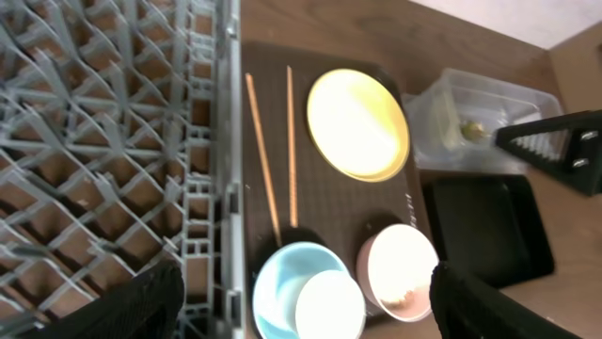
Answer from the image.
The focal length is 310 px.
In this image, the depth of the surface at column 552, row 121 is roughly 10 inches.
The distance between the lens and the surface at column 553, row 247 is 25 inches.
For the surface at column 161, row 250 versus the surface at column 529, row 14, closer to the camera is the surface at column 161, row 250.
